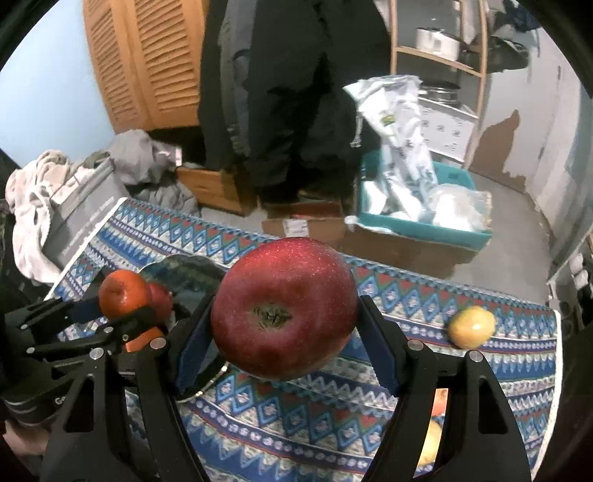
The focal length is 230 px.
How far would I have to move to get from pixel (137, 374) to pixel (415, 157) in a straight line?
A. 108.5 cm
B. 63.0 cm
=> B
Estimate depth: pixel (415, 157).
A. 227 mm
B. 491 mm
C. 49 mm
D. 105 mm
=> B
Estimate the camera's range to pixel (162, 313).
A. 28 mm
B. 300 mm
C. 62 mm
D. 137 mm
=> B
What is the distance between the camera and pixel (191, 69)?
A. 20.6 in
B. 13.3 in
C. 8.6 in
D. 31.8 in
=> A
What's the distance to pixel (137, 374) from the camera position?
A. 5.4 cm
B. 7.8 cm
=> A
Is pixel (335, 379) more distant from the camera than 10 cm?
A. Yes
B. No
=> A
